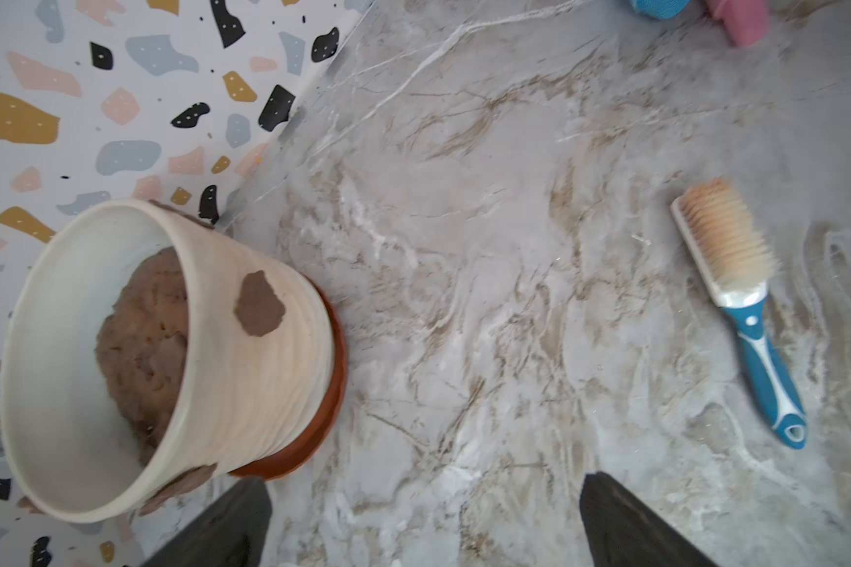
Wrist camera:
Need to know: does aligning with the terracotta saucer at [283, 461] require a leftward move of the jaws? True or false? Answer: True
Still short of the terracotta saucer at [283, 461] after the jaws advance 7.9 centimeters straight ahead? True or false? Answer: True
